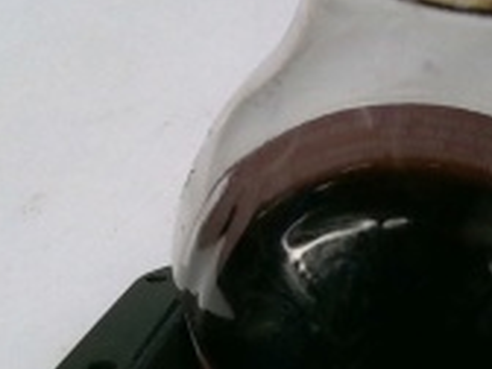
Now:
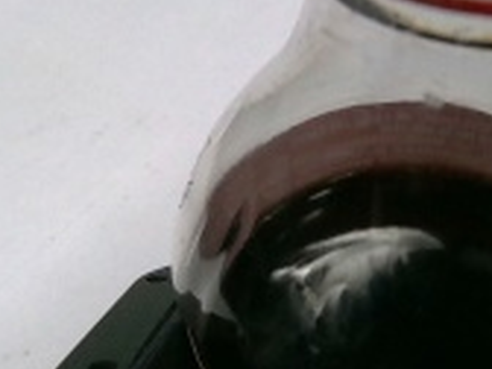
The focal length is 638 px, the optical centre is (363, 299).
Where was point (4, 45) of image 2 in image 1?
[75, 30]
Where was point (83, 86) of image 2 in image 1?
[152, 74]
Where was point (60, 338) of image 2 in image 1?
hidden
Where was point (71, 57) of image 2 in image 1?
[141, 44]
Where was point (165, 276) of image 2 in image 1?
on the gripper
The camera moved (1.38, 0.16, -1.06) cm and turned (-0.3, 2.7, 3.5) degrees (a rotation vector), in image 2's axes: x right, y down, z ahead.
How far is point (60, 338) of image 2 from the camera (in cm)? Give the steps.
Same point in image 1: hidden, so can't triangulate
Estimated depth ≈ 20.8 cm
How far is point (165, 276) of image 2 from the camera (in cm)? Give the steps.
Same point in image 1: it moves with the camera, so can't triangulate
Estimated depth ≈ 10.0 cm
